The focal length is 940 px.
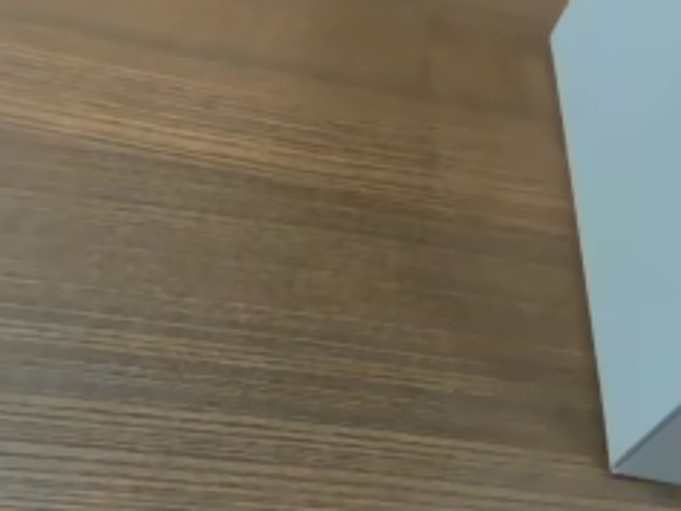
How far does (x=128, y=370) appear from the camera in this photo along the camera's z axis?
23.9 centimetres

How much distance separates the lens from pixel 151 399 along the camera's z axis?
236 millimetres

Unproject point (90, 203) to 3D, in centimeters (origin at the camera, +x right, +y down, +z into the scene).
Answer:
(-7.3, -1.5, 26.9)

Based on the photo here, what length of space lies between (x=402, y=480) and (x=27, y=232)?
0.12m

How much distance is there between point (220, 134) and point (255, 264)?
0.05 m

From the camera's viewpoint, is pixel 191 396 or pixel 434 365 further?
pixel 434 365

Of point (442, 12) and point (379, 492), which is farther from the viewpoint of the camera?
point (442, 12)

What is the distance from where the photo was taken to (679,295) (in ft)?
0.80

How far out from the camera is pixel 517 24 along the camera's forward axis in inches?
14.89

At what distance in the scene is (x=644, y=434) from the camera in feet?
0.80

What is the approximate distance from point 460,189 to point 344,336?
76mm

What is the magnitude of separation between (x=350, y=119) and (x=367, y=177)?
2.6 cm

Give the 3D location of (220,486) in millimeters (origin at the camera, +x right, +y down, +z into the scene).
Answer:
(-30, 57, 227)

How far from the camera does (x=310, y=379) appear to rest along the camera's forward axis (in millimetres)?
253

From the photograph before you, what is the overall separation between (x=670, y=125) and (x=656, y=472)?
9.4cm

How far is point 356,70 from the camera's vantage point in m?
0.34

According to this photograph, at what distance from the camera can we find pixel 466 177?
316mm

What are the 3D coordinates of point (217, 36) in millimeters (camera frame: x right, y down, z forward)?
(-44, -77, 328)

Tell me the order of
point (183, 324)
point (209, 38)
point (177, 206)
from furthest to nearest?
point (209, 38), point (177, 206), point (183, 324)

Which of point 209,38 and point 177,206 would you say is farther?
point 209,38

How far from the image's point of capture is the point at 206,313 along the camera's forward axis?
257 millimetres

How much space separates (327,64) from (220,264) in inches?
3.97

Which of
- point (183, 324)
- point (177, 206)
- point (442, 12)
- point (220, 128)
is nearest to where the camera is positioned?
point (183, 324)
